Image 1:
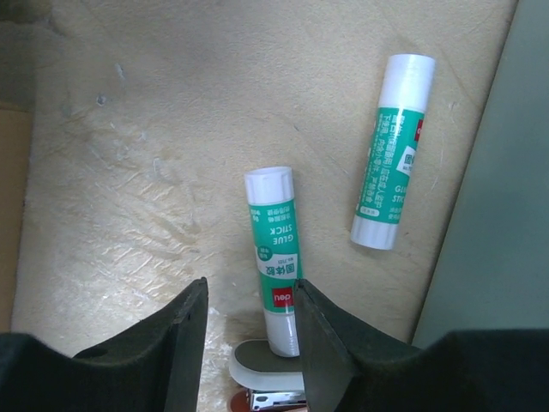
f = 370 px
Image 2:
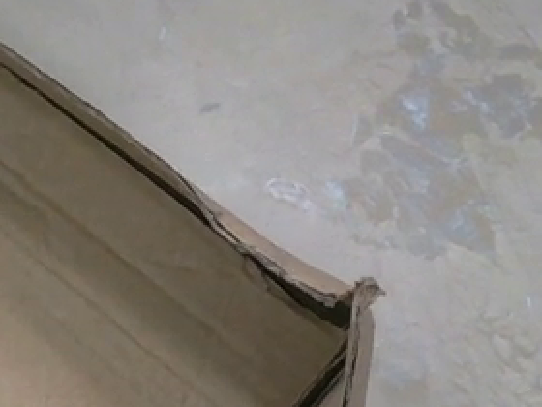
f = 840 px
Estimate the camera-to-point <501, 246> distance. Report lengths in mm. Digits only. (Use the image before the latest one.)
147
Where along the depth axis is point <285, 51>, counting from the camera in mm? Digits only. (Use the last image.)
461
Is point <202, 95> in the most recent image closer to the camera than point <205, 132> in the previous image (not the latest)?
No.
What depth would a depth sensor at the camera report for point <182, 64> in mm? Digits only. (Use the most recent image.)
451
